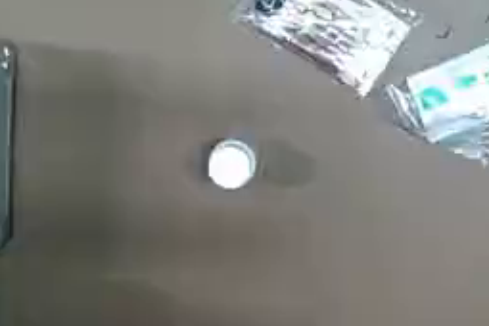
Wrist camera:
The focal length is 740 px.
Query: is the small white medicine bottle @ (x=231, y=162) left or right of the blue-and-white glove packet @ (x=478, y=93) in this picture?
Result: Left.
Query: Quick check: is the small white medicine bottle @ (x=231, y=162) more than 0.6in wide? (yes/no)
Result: Yes.
